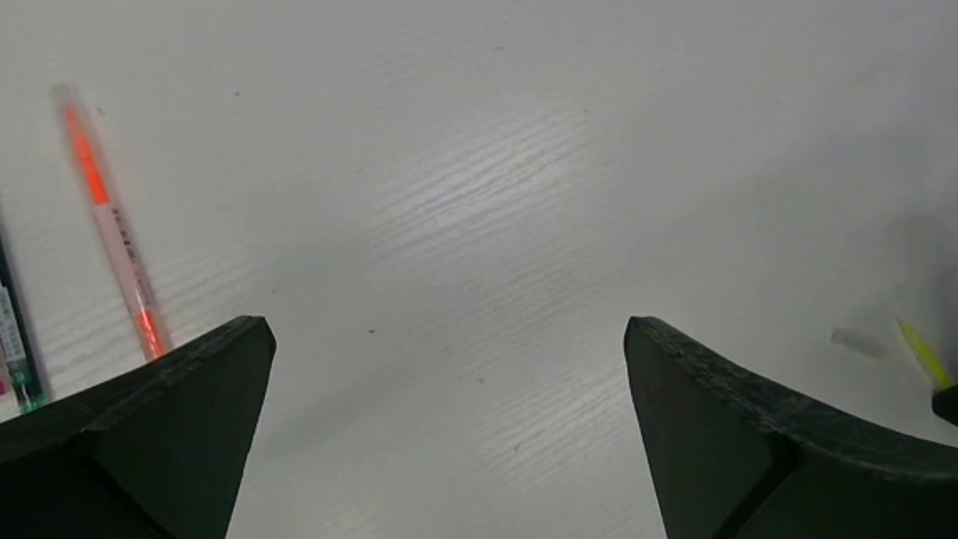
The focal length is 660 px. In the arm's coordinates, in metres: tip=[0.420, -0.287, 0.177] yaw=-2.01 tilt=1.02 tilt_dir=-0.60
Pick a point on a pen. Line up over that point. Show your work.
Pen: pixel (109, 220)
Going straight down, the gripper lands at: (373, 330)
Error right in the picture ≈ -0.113 m
Error up in the picture ≈ 0.047 m
Picture right, in the arm's axes = (cos(yaw), sin(yaw)) = (cos(-2.01), sin(-2.01)) = (-0.425, -0.905)
Picture up, in the arm's axes = (-sin(yaw), cos(yaw)) = (0.905, -0.425)
Move = error right × picture right + error up × picture up = -0.113 × (-0.425, -0.905) + 0.047 × (0.905, -0.425) = (0.091, 0.082) m
Goal = tip + move = (0.420, -0.287) + (0.091, 0.082) = (0.511, -0.205) m
Distance to move = √(0.091² + 0.082²) = 0.122 m
Lined up already (within 0.02 m)? 0.122 ≥ 0.02, so no
